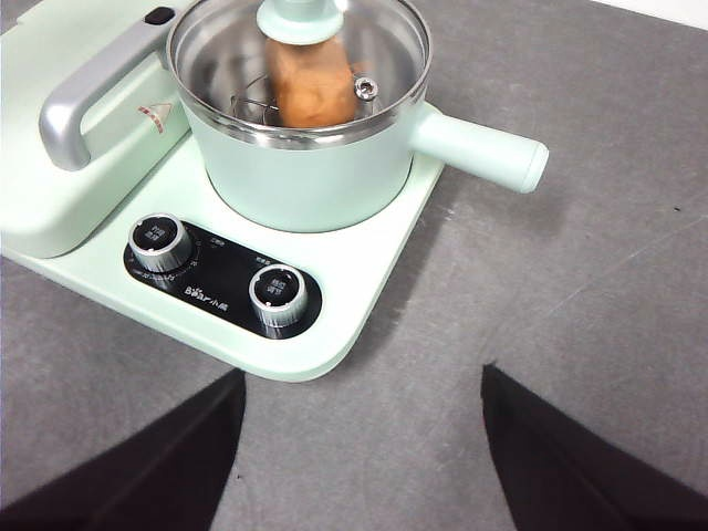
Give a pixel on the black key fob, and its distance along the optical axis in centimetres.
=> No black key fob in this image
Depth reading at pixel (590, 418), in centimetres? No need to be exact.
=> 33 cm
